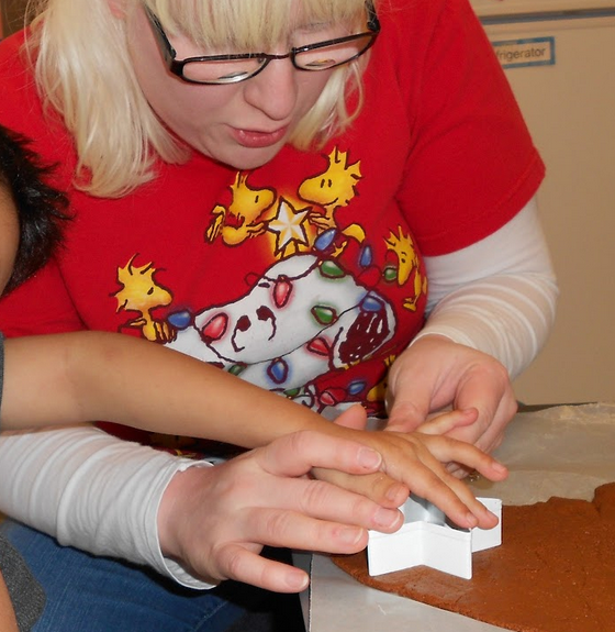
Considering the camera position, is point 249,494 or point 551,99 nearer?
point 249,494

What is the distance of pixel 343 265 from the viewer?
1001 millimetres

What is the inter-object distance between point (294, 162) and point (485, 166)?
217 millimetres

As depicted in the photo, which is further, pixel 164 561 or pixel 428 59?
pixel 428 59

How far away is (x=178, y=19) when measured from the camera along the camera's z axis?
0.74 metres

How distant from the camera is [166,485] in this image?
0.79m

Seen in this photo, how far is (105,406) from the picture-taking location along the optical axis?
852 millimetres

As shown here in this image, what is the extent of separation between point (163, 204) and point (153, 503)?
0.32m

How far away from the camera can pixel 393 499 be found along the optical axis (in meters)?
0.69

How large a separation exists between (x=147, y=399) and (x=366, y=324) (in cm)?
30

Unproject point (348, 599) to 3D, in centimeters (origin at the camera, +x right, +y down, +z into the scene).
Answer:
(3, 20, 68)

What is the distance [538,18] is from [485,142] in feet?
4.30

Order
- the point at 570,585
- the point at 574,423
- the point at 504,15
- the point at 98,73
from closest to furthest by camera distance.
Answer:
the point at 570,585
the point at 98,73
the point at 574,423
the point at 504,15

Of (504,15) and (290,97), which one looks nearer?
(290,97)

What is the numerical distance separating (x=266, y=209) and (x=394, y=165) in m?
0.15

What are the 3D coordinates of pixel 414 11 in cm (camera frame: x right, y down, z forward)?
(11, -32, 100)

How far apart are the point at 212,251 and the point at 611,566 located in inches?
19.2

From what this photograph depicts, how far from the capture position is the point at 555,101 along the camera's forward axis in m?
2.25

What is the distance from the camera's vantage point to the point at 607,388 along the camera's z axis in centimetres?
239

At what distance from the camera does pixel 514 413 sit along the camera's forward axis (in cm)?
98

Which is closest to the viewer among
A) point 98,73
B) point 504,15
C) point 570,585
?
point 570,585

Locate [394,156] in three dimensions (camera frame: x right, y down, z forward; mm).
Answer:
(92, -168, 1003)

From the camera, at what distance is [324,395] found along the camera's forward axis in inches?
42.4
